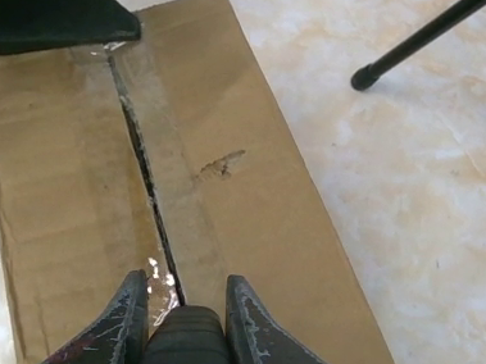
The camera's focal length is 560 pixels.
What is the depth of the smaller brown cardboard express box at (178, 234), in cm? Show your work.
Real size ≈ 14.6 cm
Edges: (7, 289), (317, 191)
Size in pixels = sqrt((317 - 7)^2 + (289 - 191)^2) = 325 px
Distance = focal length * real size / size in pixels = 560 * 14.6 / 325 = 25.2 cm
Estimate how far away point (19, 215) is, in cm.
25.9
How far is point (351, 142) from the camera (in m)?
0.475
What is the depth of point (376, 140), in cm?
47.4
